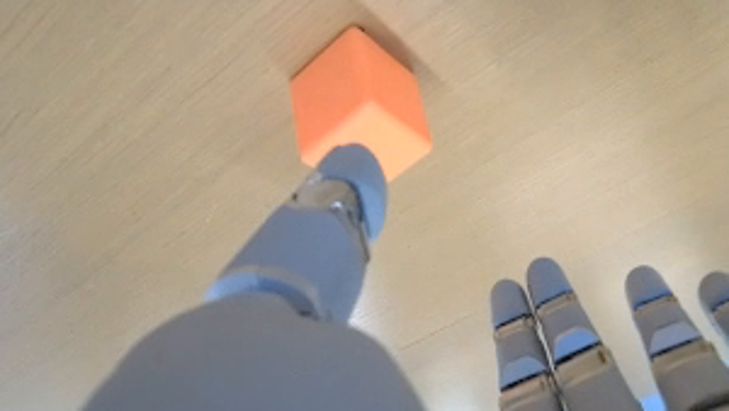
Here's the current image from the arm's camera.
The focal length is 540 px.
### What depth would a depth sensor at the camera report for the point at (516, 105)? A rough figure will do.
About 289 millimetres from the camera.

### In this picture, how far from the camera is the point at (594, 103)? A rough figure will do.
294 millimetres or so.

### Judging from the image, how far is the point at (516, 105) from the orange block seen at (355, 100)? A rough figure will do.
109 millimetres or so.

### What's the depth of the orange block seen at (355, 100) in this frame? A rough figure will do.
That's 221 millimetres.

